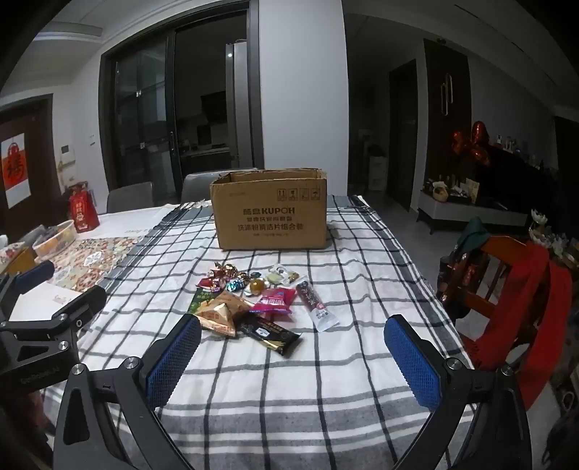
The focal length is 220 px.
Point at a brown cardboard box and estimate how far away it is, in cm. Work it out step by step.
Location: (262, 209)
Opposite edges: (213, 209), (326, 208)
Size in the image = √((326 − 213)² + (209 − 208)²) = 113 px
Actual size ≈ 22.9 cm
Distance = focal length × actual size / size in the image = 220 × 22.9 / 113 = 44.6 cm
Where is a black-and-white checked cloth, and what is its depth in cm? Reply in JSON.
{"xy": [334, 405], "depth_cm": 19.4}
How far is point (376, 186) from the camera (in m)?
3.47
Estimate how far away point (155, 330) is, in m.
0.28
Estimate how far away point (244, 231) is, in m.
0.46
